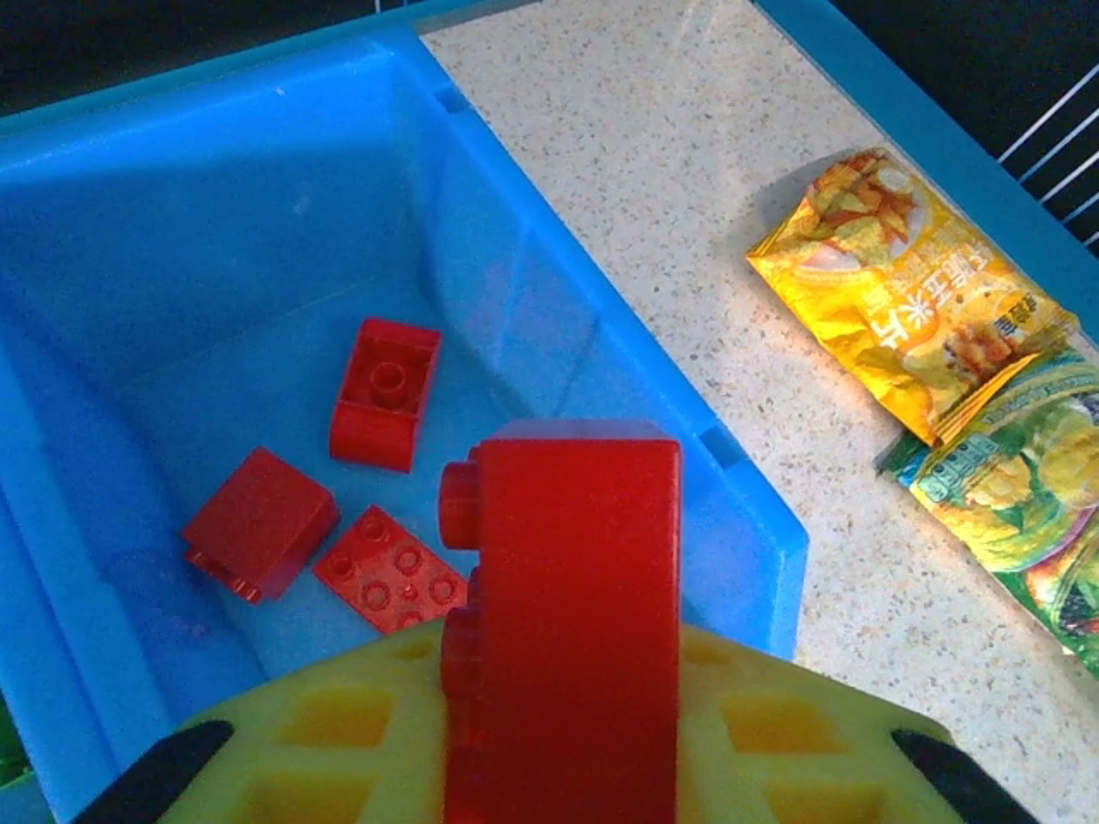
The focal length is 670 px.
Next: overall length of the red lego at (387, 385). 5.8 centimeters end to end.
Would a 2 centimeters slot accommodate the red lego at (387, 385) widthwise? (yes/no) no
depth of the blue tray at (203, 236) Somewhere near 22.8 centimeters.
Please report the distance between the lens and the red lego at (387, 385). About 26.6 centimeters.
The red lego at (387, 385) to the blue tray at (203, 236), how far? It comes to 8.3 centimeters.
